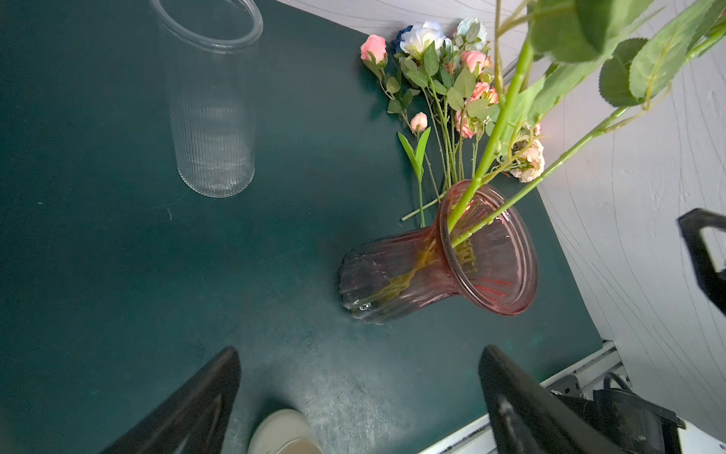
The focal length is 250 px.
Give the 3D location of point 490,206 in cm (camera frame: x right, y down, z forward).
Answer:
(11.6, -1.0, 22.3)

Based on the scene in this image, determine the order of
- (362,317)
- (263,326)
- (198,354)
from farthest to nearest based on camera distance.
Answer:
(362,317), (263,326), (198,354)

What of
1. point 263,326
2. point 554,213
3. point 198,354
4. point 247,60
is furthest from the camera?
point 554,213

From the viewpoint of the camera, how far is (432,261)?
0.660 ft

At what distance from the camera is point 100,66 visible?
307 mm

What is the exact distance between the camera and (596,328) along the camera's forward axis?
0.580 metres

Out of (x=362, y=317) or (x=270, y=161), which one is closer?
(x=362, y=317)

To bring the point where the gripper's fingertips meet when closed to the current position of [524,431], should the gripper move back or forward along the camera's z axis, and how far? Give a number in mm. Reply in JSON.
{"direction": "back", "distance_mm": 21}

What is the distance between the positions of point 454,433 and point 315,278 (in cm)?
27.9

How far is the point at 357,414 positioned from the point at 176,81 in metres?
0.365

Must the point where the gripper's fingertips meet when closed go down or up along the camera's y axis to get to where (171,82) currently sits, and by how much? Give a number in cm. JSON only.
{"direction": "up", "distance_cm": 15.0}

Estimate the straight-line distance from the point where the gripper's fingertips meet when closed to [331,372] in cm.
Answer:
25.1

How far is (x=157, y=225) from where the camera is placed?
281 mm

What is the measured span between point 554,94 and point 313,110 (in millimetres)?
362

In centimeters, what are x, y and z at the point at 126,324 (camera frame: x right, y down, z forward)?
(-22.2, 9.5, 24.4)

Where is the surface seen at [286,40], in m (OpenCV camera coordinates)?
(-0.128, -0.297, 0.455)

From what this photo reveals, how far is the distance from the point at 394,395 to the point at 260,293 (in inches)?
8.40

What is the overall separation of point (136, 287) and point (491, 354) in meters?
0.318

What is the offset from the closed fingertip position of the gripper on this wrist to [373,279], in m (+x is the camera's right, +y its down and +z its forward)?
(0.018, 0.010, 0.179)

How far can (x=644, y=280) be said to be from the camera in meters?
0.547

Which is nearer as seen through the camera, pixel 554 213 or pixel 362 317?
pixel 362 317

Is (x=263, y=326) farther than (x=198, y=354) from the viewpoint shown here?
Yes

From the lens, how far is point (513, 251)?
21.5 cm

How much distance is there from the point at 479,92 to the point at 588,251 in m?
0.453

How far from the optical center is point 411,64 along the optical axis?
0.556 meters

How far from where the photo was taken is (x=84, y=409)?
21.5cm

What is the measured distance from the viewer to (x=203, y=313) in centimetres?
27.4
